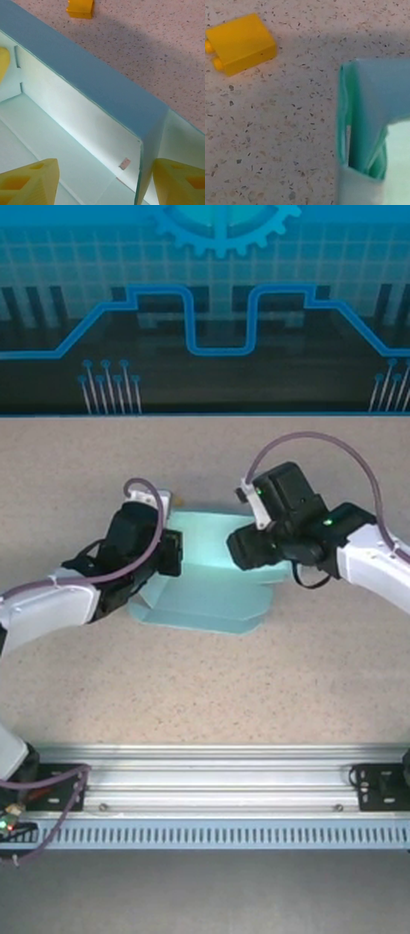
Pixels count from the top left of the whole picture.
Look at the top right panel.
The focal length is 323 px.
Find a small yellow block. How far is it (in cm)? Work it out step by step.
Location: (240, 44)
Edge pixels: (213, 55), (269, 31)
Apparent size = sqrt((269 - 213)^2 + (55 - 31)^2) = 61 px
True size ≈ 4.0 cm
Depth = focal length * true size / apparent size = 323 * 4.0 / 61 = 21.2 cm
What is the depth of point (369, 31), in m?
0.26
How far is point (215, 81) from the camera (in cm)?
21.8
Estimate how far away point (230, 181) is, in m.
0.19
